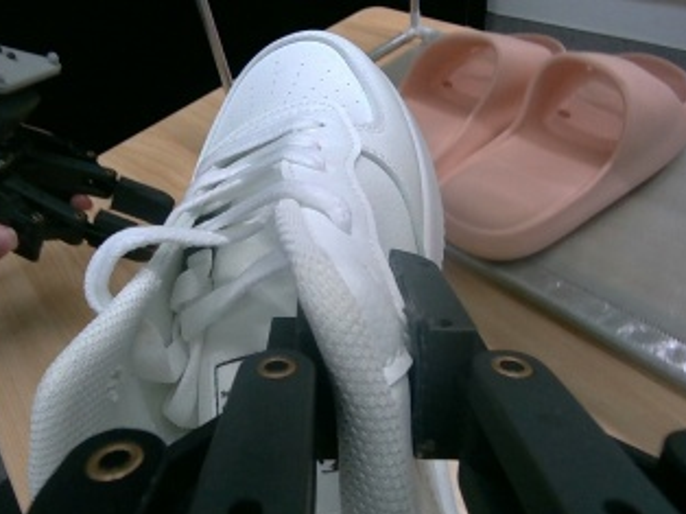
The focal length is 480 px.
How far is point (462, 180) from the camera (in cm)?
33.7
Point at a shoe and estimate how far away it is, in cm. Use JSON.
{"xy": [604, 125], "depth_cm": 37.4}
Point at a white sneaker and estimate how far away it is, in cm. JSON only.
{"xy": [311, 195], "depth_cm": 9.8}
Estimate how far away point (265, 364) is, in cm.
7.3
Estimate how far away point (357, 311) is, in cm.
7.8
